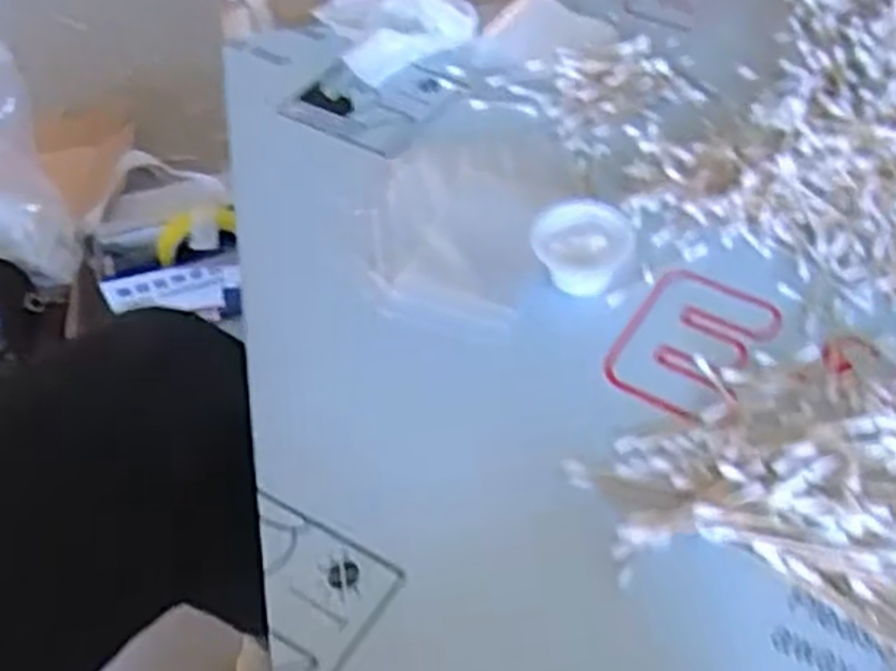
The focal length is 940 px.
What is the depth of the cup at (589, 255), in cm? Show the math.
Endpoints: (530, 244), (636, 244)
Actual size ≈ 5.8 cm
Apparent size = 636 - 530 = 106 px
Distance from the camera = focal length · actual size / apparent size = 940 · 5.8 / 106 = 51.4 cm
